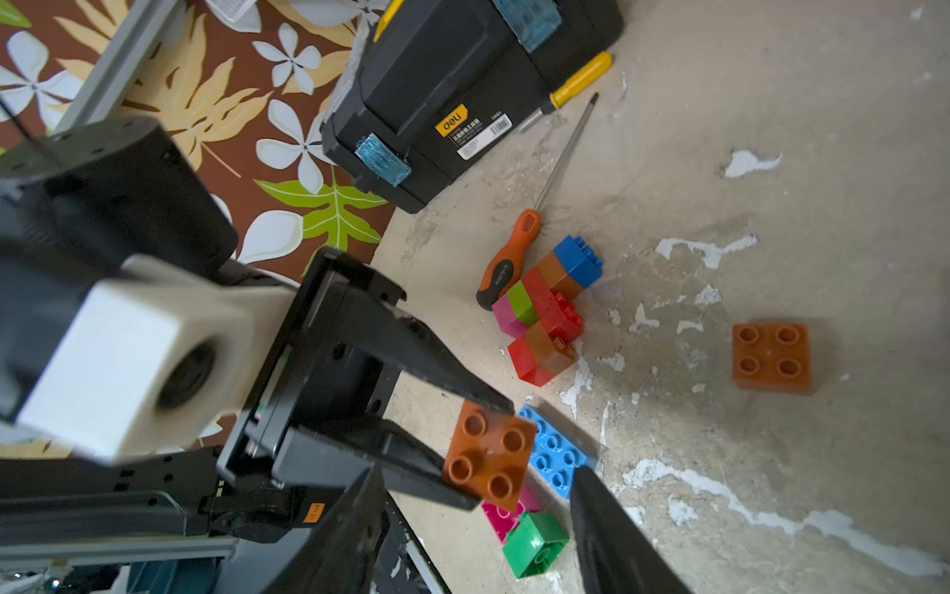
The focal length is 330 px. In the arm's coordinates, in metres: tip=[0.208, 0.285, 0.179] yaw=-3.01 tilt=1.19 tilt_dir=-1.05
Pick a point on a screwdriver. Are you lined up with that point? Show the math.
Screwdriver: pixel (505, 262)
Spot straight below the gripper: (670, 509)
Offset right in the image ≈ -0.087 m
Offset up in the image ≈ 0.201 m
Image right, in the arm's axes = (cos(yaw), sin(yaw)) = (cos(-3.01), sin(-3.01)) = (-0.991, -0.131)
Image up, in the arm's axes = (-sin(yaw), cos(yaw)) = (0.131, -0.991)
Move = offset right × image right + offset up × image up = -0.087 × (-0.991, -0.131) + 0.201 × (0.131, -0.991) = (0.113, -0.188) m
Goal = tip + move = (0.208, 0.285) + (0.113, -0.188) = (0.321, 0.097) m
Distance to move = √(0.113² + (-0.188)²) = 0.219 m
Lined up (within 0.02 m)? 0.219 ≥ 0.02, so no
